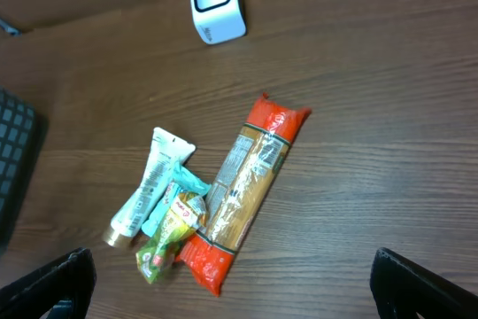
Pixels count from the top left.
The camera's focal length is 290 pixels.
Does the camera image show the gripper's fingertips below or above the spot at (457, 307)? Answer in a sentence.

In the camera image, the gripper's fingertips are above the spot at (457, 307).

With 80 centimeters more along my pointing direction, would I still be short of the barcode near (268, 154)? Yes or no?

no

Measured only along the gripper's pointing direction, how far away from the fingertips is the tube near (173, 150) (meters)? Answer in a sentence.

The gripper's remaining advance to be level with the tube near (173, 150) is 0.378 meters.

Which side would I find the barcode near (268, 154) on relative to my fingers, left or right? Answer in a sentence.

With respect to the fingers, the barcode near (268, 154) is located on the right.

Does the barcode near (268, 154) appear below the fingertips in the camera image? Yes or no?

No.

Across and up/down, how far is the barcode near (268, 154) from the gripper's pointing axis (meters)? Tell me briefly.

It's 0.052 meters right and 0.100 meters down.

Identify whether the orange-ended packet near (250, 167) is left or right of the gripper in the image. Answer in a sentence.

To bring the tool in line with the orange-ended packet near (250, 167), nudge it right.

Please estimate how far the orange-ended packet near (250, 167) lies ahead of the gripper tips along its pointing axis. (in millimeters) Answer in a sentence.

Along the tool axis, the orange-ended packet near (250, 167) sits beyond the tool tip by 310 millimeters.

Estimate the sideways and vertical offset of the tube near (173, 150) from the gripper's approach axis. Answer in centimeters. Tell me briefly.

Move the gripper 10.3 centimeters left and 11.9 centimeters down.

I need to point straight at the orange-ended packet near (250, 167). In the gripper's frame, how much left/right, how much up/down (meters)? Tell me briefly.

Move the gripper 0.026 meters right and 0.117 meters down.

